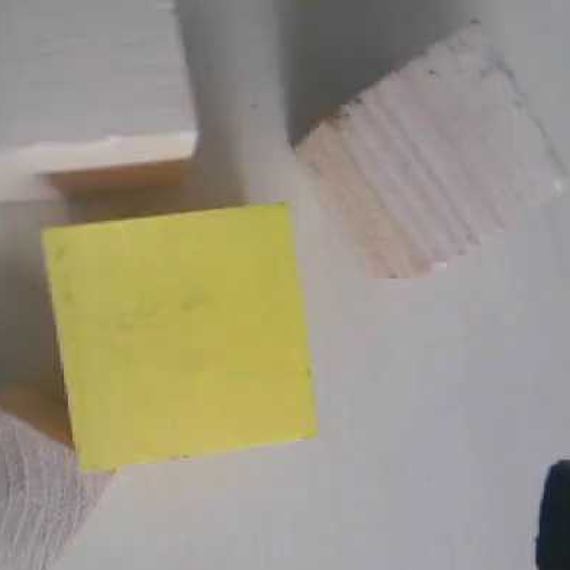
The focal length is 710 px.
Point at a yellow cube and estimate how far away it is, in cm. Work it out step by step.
Pixel: (180, 308)
Edge pixels: (61, 352), (304, 315)
Size in pixels = √((304 - 61)² + (352 - 315)²) = 246 px
True size ≈ 5.9 cm
Distance = focal length × true size / size in pixels = 710 × 5.9 / 246 = 17.0 cm
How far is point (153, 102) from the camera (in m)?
0.149
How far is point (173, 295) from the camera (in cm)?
17.2
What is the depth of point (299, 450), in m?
0.239
